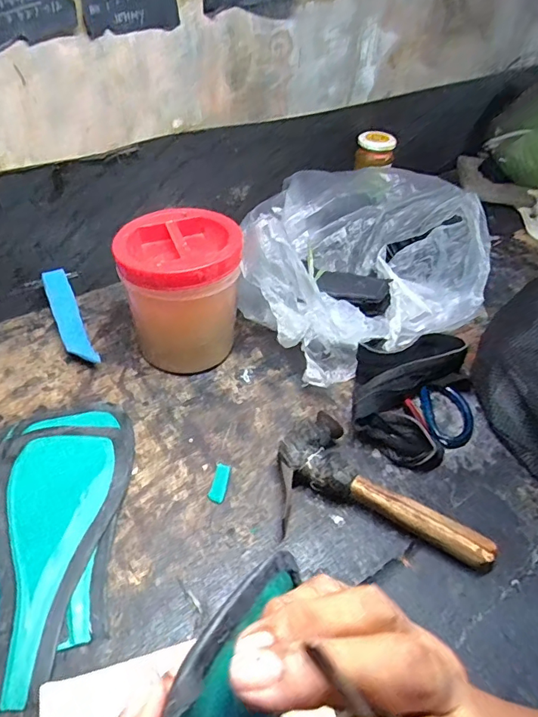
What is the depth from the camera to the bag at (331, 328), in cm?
59.5
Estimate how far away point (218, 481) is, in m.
0.426
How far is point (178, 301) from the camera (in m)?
0.449
